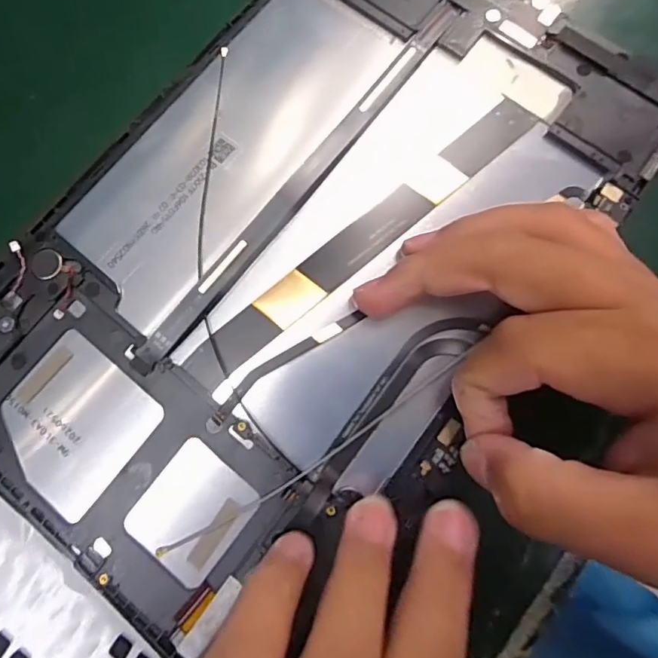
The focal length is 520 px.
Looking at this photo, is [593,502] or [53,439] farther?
[53,439]

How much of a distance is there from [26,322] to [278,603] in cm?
11.0

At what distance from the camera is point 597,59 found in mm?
181

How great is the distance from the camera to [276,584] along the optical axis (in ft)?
0.427

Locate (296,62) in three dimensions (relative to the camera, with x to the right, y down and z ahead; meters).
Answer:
(-0.012, -0.097, 0.178)

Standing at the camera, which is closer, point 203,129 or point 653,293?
point 653,293

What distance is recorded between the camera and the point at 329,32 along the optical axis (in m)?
0.179

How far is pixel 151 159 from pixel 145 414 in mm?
84

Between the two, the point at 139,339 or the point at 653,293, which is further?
the point at 139,339

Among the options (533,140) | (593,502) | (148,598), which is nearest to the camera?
(593,502)

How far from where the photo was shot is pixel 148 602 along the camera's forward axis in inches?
6.12

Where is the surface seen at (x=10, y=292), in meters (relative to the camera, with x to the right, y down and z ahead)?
(-0.103, -0.012, 0.159)

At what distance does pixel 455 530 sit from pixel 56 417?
11.8 cm

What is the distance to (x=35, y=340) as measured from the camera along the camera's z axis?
0.160m

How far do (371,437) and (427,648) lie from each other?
54 mm

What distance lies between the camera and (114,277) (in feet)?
0.536

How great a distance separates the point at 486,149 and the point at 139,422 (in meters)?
0.143

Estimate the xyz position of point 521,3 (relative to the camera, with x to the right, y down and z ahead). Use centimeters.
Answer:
(6.9, -11.8, 18.1)

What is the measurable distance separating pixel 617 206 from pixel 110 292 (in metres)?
0.167

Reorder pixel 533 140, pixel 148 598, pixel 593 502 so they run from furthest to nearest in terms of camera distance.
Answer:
pixel 533 140
pixel 148 598
pixel 593 502

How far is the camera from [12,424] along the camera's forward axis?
158 millimetres

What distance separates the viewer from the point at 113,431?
161 mm

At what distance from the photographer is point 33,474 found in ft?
0.515
